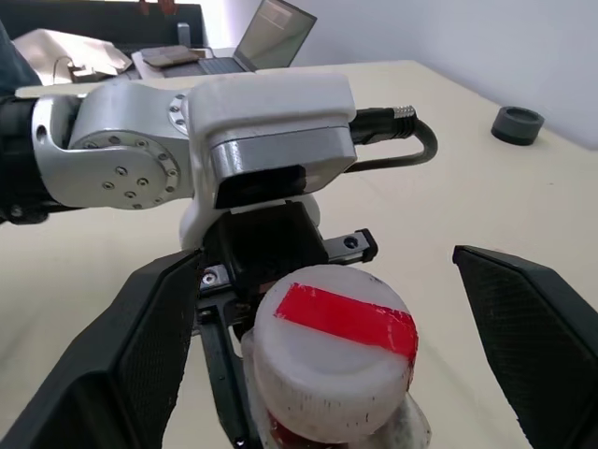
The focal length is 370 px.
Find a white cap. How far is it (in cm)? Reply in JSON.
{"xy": [331, 387], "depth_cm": 7.7}
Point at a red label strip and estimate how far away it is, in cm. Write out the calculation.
Location: (372, 325)
Opposite edges: (285, 296), (417, 340)
Span in pixels = √((417 - 285)² + (340 - 296)²) = 139 px
Real span ≈ 3.3 cm
Distance = focal length × real span / span in pixels = 370 × 3.3 / 139 = 8.8 cm
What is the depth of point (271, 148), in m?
0.100
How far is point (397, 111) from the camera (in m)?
0.142
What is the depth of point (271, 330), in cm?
8.6
